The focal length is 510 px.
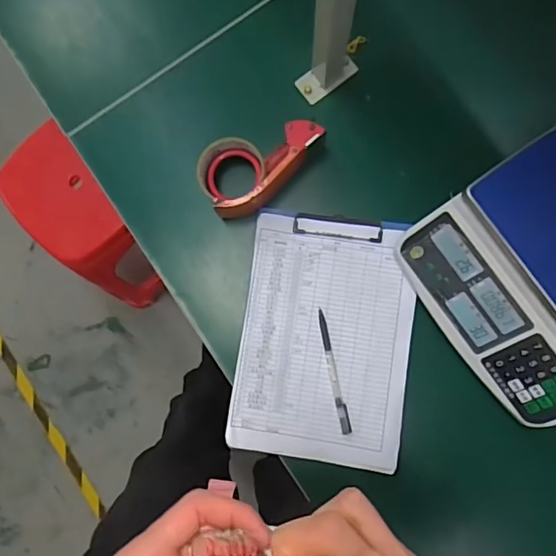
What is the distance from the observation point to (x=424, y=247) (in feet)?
1.99

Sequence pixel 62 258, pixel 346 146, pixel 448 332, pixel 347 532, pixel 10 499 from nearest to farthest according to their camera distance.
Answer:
pixel 347 532
pixel 448 332
pixel 346 146
pixel 62 258
pixel 10 499

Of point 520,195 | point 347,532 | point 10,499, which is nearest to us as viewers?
point 347,532

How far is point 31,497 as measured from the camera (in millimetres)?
1428

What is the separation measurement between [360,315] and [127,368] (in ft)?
3.22

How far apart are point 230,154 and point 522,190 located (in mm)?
344

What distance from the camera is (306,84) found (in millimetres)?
691

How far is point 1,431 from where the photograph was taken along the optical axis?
1456 millimetres

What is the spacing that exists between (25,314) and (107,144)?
0.98 metres

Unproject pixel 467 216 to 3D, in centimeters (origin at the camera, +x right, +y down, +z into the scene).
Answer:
(21.0, -6.9, 56.8)

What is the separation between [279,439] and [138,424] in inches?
36.43

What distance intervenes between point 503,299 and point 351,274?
0.602 feet

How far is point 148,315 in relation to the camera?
147.2cm

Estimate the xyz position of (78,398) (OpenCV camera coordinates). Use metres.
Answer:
(-0.577, 0.348, 1.479)

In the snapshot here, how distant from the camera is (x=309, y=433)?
64.7 cm

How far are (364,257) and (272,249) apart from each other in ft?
0.39

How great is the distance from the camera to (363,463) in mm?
642

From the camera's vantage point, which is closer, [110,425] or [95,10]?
[95,10]

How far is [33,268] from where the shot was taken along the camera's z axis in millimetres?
1514

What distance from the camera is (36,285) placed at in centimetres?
150.8

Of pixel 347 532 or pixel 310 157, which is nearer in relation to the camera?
pixel 347 532

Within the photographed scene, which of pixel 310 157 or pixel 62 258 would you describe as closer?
pixel 310 157

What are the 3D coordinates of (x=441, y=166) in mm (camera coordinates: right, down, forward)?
(214, -146, 670)
